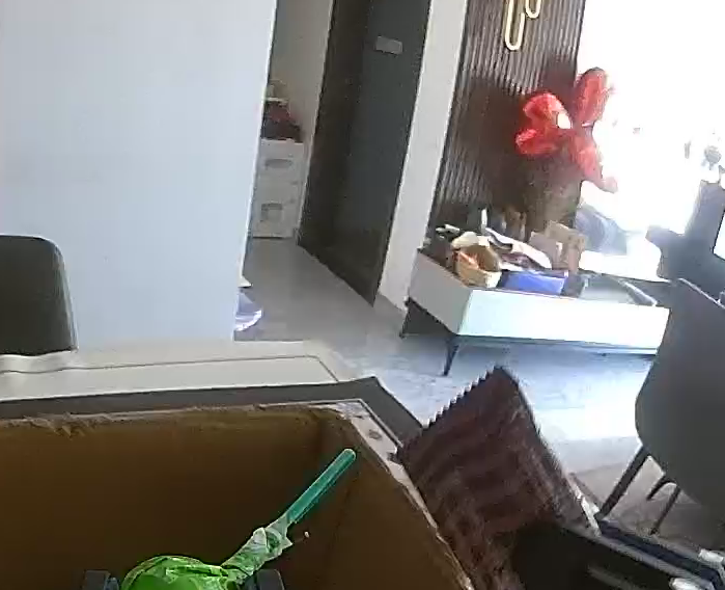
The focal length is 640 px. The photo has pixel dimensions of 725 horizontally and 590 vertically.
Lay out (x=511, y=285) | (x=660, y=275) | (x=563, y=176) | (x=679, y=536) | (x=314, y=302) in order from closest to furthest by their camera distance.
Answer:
(x=679, y=536) < (x=511, y=285) < (x=563, y=176) < (x=314, y=302) < (x=660, y=275)

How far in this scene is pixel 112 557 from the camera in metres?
0.31

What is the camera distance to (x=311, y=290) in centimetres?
312.2

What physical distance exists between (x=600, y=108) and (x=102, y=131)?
7.492ft

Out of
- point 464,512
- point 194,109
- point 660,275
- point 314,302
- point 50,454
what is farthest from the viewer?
point 660,275

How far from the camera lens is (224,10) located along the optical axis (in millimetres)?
1289

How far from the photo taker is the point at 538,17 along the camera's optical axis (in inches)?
99.23

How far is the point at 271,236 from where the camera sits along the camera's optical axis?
12.390ft

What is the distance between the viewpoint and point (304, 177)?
3.70 meters

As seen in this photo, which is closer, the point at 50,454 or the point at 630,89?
the point at 50,454

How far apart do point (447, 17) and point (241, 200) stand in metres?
1.57

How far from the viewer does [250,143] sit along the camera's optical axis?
1441mm

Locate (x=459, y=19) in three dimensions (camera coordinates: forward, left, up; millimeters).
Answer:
(2450, -458, 1129)

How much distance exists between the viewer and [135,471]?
0.967ft

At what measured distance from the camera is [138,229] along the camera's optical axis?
137.5cm

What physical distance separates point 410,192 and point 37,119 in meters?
1.87

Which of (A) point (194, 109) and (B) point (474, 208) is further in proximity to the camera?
(B) point (474, 208)

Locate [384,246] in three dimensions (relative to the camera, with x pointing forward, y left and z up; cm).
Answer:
(313.5, -11.2, 23.6)

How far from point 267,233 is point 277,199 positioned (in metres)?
0.21

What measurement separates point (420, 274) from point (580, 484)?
1063 mm

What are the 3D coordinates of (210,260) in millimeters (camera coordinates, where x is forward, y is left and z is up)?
(1500, 360, 86)

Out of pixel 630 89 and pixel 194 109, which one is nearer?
pixel 194 109

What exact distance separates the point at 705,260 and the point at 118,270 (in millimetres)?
3299
